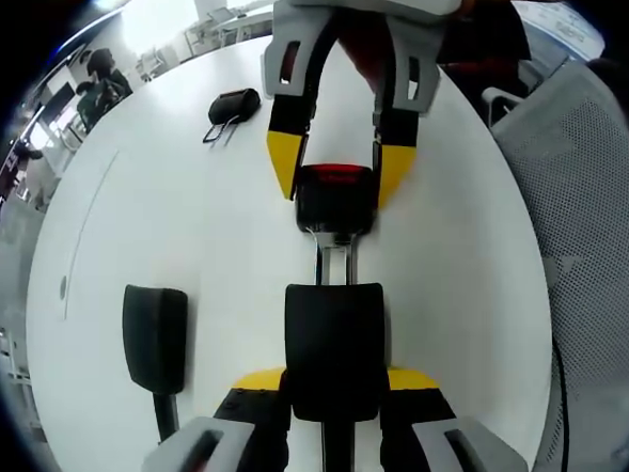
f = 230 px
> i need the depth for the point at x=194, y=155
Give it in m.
0.201 metres
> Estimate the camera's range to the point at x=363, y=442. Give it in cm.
8.9 centimetres
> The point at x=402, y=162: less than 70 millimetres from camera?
no
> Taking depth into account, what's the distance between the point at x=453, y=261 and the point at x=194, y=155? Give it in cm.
25.0 centimetres
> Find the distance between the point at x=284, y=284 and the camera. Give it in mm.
136 millimetres
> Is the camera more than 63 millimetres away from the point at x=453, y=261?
yes
